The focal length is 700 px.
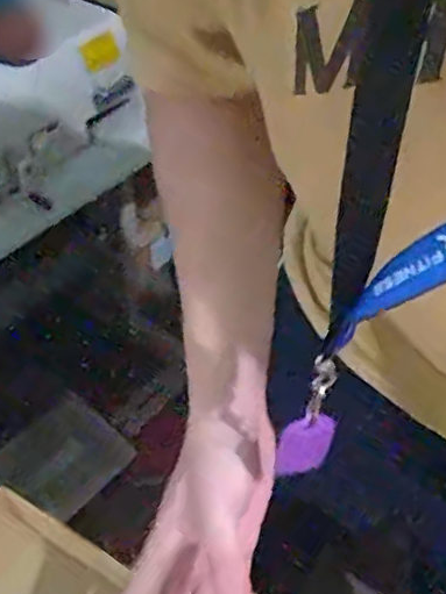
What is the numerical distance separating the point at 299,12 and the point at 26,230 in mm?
700

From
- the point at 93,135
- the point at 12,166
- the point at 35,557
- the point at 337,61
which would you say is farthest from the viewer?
the point at 93,135

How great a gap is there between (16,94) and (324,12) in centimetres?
68.8

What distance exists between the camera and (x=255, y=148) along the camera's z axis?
46.5 centimetres

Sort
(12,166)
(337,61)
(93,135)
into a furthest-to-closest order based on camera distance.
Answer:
(93,135)
(12,166)
(337,61)

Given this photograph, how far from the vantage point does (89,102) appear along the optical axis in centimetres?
96.4

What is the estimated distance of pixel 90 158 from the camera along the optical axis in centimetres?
98.7

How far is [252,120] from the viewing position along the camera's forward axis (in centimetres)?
46.1

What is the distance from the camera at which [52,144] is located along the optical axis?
0.930 meters

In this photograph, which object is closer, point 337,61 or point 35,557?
point 337,61

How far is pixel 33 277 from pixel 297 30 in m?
0.770

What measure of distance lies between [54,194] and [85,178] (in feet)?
0.202

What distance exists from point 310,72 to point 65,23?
2.363 feet

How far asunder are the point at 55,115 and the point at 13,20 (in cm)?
13.2

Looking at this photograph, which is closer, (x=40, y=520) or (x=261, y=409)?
(x=261, y=409)

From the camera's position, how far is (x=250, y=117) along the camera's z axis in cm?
46.1

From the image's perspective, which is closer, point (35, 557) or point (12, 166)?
point (35, 557)

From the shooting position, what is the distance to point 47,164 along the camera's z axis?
0.918 meters

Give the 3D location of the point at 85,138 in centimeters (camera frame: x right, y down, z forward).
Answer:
(-19.2, -22.2, 97.4)

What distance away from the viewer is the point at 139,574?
439 mm

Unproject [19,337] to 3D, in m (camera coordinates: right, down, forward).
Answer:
(-0.303, 0.060, 1.044)

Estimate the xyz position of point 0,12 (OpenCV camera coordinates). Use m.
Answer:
(-0.265, -0.340, 0.824)

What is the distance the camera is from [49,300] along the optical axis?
1048 millimetres
